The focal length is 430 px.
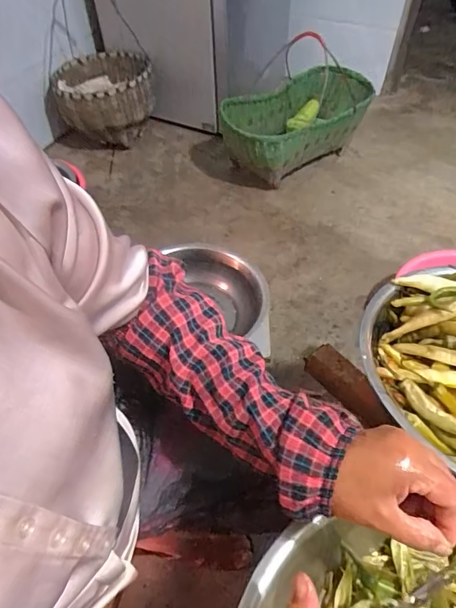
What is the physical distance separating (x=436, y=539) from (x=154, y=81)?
5.510 ft

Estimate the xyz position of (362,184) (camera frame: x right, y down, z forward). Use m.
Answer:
(0.474, -0.421, 1.532)

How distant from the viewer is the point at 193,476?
467 millimetres

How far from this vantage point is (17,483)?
248 millimetres

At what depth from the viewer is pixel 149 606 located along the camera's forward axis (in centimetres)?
73.6

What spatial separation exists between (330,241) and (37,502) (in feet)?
3.989

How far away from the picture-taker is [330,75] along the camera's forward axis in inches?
59.09

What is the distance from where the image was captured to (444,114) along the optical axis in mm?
1898

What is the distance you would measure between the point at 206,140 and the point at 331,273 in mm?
823

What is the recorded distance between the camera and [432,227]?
138.1 cm

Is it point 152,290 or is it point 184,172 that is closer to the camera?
point 152,290

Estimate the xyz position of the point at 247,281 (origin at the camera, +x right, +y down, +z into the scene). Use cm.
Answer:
(3.9, -4.5, 88.2)

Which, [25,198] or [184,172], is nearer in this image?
[25,198]

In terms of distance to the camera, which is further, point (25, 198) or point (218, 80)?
point (218, 80)

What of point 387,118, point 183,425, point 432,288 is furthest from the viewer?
point 387,118

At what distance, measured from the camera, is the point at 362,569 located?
1.388 feet

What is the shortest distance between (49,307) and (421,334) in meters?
0.484

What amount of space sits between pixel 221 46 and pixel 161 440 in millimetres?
1385

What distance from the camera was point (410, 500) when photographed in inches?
13.33

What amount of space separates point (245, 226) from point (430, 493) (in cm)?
113.7

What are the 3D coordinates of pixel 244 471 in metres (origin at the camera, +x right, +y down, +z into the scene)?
(0.018, 0.180, 0.461)

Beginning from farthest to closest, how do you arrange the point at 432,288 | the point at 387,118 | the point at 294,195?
the point at 387,118 → the point at 294,195 → the point at 432,288

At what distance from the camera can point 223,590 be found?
2.471 feet
